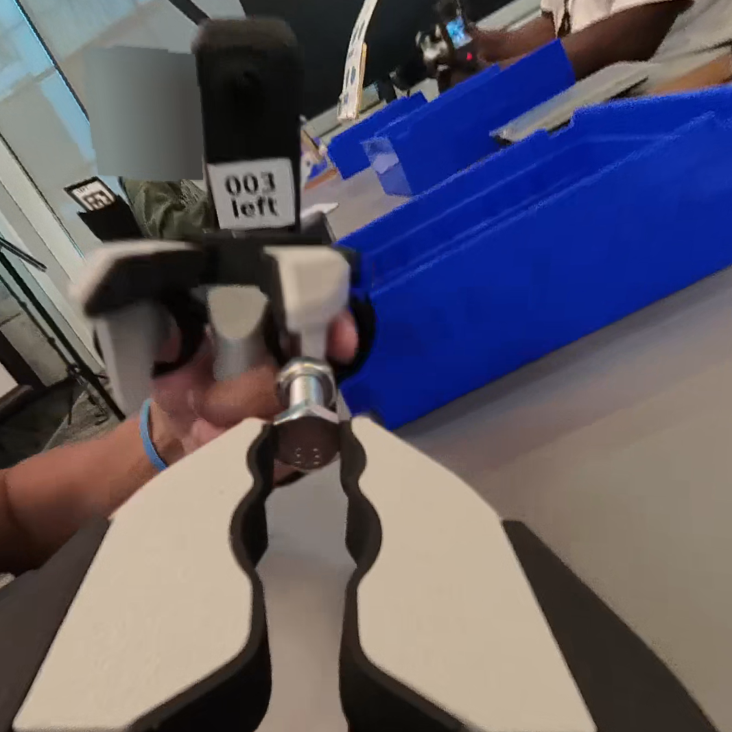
**Question:** Which is further into the scene, the point at 70,514 or the point at 381,51?
**Answer:** Farther: the point at 381,51

**Question:** I want to know how far the point at 219,573 is from the camera. Round it.
**Answer:** It's roughly 8 centimeters from the lens.

**Question:** The point at 521,549 is how far from the camera? Round it.
**Answer:** Its depth is about 9 centimeters.

**Question:** Tell me the distance from the viewpoint to the point at 573,341. Round it.
**Answer:** Looks like 42 centimeters.

**Question:** what is distance between the point at 165,12 and the point at 381,51
Round it.
**Answer:** Roughly 194 centimeters in a straight line.

